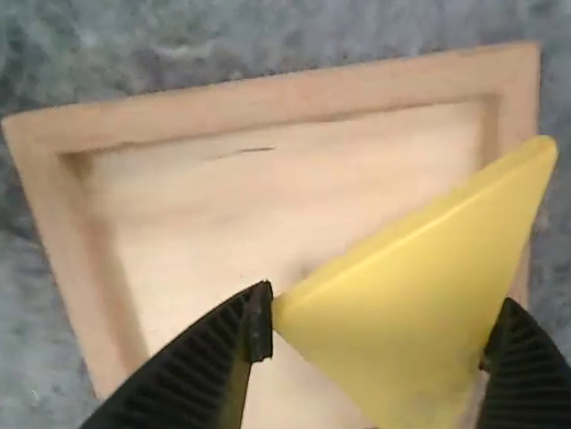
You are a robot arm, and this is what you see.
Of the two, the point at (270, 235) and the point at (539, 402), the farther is the point at (270, 235).
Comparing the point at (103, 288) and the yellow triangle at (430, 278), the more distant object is the point at (103, 288).
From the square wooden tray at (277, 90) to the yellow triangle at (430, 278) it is 5.9 cm.
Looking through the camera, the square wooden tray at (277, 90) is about 12.5 cm away.
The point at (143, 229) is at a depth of 14.4 cm.
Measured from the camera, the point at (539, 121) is 13.3 cm away.
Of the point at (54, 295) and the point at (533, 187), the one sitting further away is the point at (54, 295).
